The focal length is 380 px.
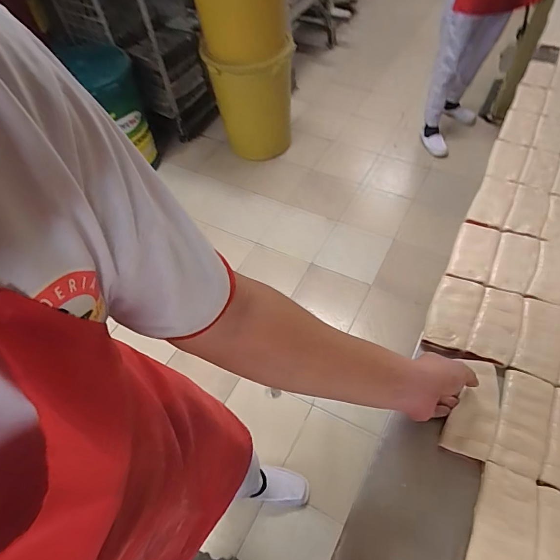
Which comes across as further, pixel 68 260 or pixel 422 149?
pixel 422 149

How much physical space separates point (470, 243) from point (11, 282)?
0.71 m

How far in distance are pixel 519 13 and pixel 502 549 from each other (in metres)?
2.69

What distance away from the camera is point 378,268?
1.87 m

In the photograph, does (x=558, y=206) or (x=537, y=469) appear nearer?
(x=537, y=469)

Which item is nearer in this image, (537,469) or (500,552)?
(500,552)

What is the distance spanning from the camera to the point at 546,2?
2.00 m

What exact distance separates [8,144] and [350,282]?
1.65 m

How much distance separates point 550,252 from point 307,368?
57.0 centimetres

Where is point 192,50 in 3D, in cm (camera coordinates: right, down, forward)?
(-48.0, -129.5, 224.2)

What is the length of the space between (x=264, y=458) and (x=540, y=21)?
268.9 centimetres

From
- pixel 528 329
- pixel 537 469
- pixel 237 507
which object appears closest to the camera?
pixel 537 469

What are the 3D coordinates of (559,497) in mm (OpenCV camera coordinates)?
(351, 274, 435)

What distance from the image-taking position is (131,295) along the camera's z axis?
26.9 centimetres

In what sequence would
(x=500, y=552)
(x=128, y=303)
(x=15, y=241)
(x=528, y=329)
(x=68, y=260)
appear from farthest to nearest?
(x=528, y=329) > (x=500, y=552) > (x=128, y=303) > (x=68, y=260) > (x=15, y=241)

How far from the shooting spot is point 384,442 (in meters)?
0.52

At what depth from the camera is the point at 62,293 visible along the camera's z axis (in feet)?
0.71

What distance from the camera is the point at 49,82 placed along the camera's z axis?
0.647 feet

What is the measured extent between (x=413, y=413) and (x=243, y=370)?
216mm

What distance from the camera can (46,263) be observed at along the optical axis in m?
0.21

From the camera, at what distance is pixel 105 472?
209mm

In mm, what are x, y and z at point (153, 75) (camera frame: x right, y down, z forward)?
(-699, -1146, 2240)

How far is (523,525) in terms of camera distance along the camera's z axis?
0.42 m
